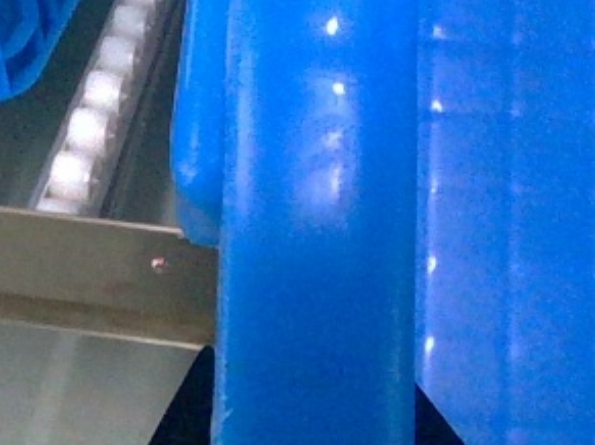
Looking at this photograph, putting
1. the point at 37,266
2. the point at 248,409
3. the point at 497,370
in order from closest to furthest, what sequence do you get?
1. the point at 248,409
2. the point at 497,370
3. the point at 37,266

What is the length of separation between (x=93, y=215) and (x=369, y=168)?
13.40 inches

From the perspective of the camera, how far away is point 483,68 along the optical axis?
0.233 meters

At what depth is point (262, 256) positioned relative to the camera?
0.067 meters

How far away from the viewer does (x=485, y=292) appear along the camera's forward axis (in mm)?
222

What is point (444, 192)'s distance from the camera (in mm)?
228

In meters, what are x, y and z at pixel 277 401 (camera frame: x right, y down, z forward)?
(-0.002, 0.014, 0.065)

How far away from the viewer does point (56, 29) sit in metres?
0.477

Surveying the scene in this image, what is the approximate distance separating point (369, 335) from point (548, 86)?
0.603ft

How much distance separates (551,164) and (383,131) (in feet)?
0.566

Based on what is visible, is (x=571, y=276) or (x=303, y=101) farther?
(x=571, y=276)

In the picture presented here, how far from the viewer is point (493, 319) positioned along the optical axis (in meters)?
0.221

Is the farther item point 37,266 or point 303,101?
point 37,266

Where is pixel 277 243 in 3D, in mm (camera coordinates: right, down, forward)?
(-2, 2, 67)

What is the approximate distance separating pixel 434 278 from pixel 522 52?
0.224ft

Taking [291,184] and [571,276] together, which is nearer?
[291,184]

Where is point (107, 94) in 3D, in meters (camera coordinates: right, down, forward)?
(-0.112, -0.075, 0.474)

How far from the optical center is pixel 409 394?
0.065 metres

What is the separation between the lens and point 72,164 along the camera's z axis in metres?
0.428

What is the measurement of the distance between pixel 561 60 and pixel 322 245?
0.187 metres

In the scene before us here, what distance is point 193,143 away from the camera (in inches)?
3.46

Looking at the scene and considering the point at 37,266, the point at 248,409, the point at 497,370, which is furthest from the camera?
the point at 37,266

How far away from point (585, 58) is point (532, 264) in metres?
0.060
